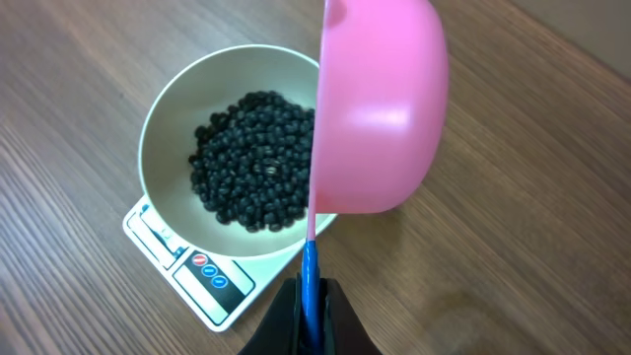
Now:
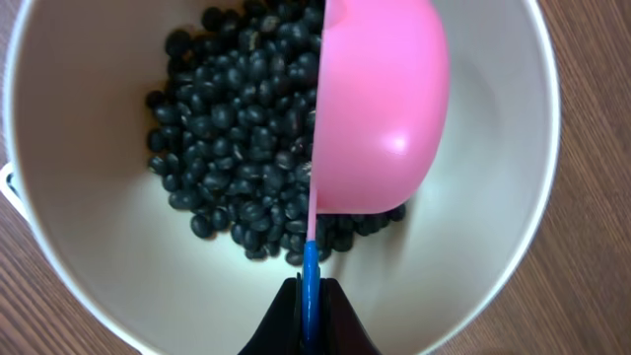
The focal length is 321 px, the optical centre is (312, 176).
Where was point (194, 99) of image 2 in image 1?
[210, 154]
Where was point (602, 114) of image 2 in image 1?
[468, 114]
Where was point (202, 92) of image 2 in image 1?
[213, 149]
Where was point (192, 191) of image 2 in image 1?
[215, 199]
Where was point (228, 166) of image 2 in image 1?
[229, 182]
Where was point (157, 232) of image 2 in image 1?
[198, 218]
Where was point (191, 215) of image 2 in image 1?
[216, 212]
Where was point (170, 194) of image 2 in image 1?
[204, 203]
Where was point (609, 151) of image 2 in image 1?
[483, 135]
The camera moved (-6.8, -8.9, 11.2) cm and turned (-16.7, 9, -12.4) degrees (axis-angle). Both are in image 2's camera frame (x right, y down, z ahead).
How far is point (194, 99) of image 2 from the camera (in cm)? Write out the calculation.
Same point in image 1: (210, 154)
Lens distortion: small
With the camera's turn undone = (210, 154) rotated by (16.7, -9, 12.4) degrees = (160, 19)
Shift in y = 19 - 99 = -80 px
Pixels from centre = 19 - 176 = -157 px
Depth = (focal length * move down - pixels from centre * move ahead) / shift = (321 * (-8.9) - (-157) * 11.2) / (-80) = (-2856.9 - (-1758.4)) / (-80) = -1098.5 / (-80) = 13.7 cm
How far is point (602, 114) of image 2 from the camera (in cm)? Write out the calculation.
Same point in image 1: (468, 114)
Lens distortion: small
With the camera's turn undone = (468, 114) rotated by (16.7, -9, 12.4) degrees = (440, 49)
Shift in x = 440 - 602 = -162 px
Pixels from centre = 440 - 312 = 128 px
Depth = (focal length * move right - pixels from centre * move ahead) / shift = (321 * (-6.8) - 128 * 11.2) / (-162) = (-2182.8 - 1433.6) / (-162) = -3616.4 / (-162) = 22.3 cm
